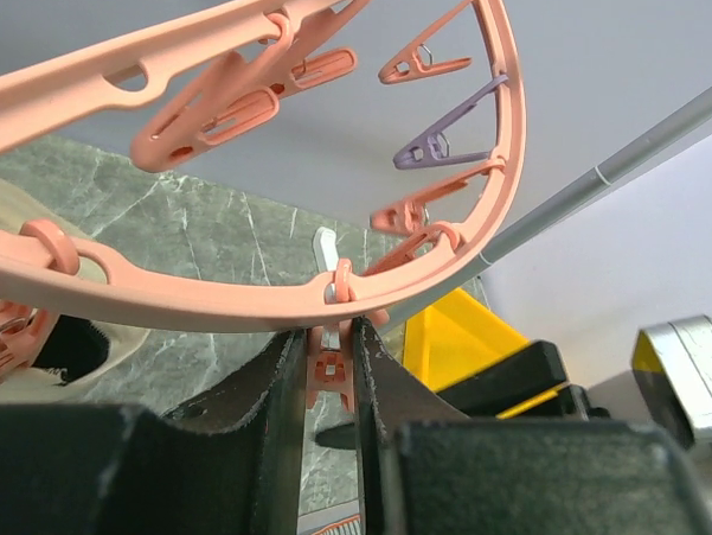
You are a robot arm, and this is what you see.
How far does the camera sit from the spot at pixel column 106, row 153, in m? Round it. 0.55 meters.
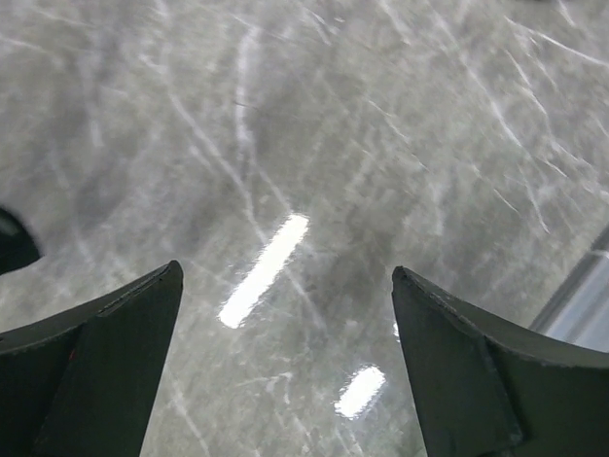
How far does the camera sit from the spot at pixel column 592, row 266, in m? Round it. 0.27 meters.
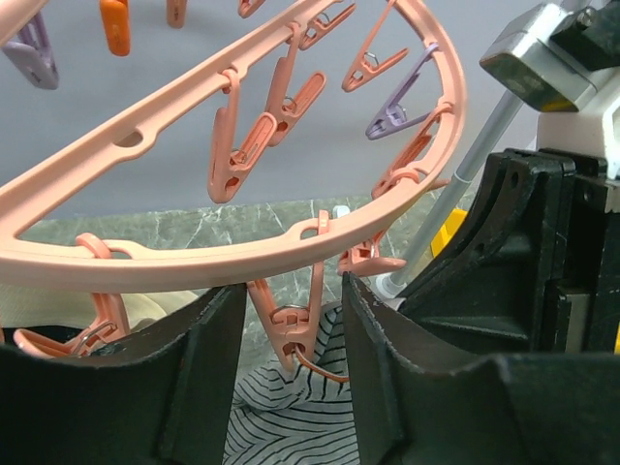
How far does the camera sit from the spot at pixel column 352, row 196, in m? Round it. 0.79 meters.
